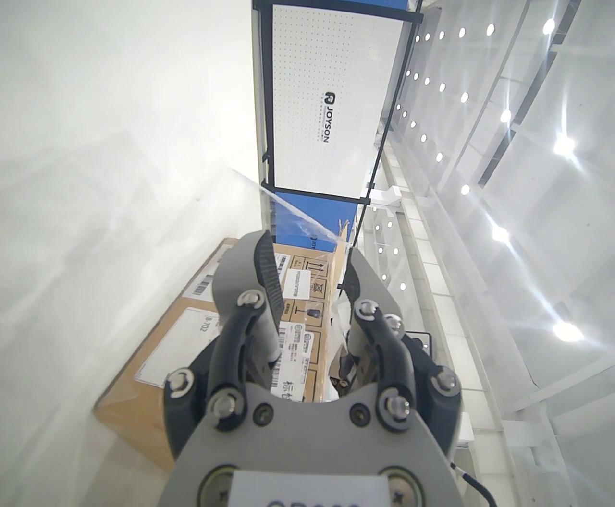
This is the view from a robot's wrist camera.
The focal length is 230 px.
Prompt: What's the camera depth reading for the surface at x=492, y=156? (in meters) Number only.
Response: 4.76

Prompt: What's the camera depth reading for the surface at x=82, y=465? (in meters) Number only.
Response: 0.14

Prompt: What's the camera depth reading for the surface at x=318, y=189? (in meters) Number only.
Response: 2.44

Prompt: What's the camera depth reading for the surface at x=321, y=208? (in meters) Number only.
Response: 2.59

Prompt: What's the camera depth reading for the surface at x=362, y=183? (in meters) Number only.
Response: 2.34

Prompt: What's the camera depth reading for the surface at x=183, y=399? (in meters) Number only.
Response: 0.06

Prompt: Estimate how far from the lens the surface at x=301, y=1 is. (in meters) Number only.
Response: 1.48

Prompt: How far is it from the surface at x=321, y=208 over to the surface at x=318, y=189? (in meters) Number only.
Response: 0.23

